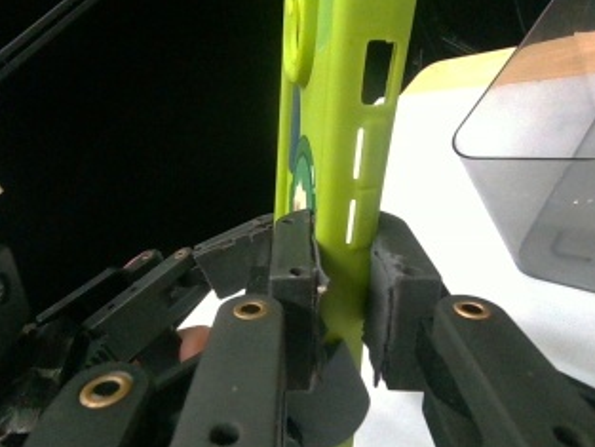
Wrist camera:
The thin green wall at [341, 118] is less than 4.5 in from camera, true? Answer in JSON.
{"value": true}
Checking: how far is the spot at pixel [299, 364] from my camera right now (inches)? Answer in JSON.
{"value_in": 2.9}
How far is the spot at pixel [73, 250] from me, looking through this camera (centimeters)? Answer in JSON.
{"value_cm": 84.7}
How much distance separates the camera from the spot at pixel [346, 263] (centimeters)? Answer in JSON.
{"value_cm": 8.8}
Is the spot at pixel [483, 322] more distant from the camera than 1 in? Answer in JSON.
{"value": true}
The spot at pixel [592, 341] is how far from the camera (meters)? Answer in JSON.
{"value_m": 0.202}
